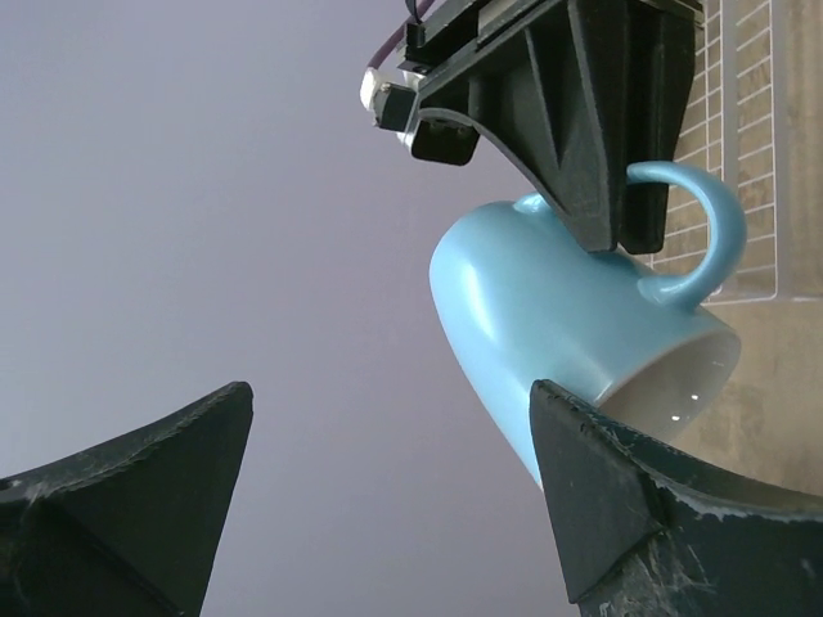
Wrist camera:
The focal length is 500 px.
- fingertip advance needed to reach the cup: 2.0 centimetres.
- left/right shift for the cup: Right 5.4 centimetres.
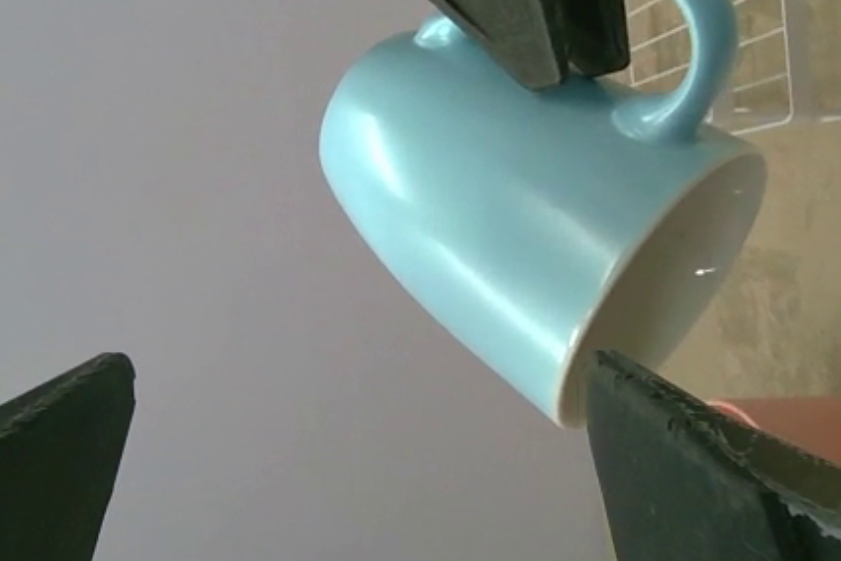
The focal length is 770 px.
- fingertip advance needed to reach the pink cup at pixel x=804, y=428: 10.1 centimetres.
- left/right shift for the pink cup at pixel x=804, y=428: Right 20.5 centimetres.
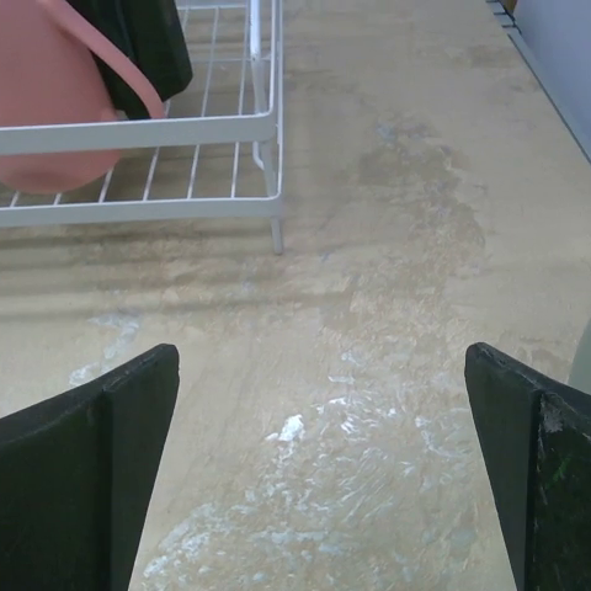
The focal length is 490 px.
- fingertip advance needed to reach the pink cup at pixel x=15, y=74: 15.9 centimetres.
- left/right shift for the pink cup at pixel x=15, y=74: Left 15.5 centimetres.
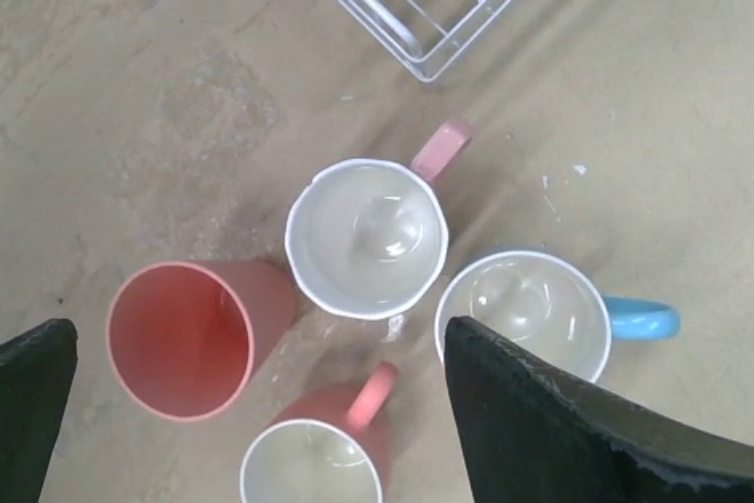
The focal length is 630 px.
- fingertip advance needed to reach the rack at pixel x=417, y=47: 28.1 centimetres.
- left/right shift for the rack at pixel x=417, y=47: Right 9.2 centimetres.
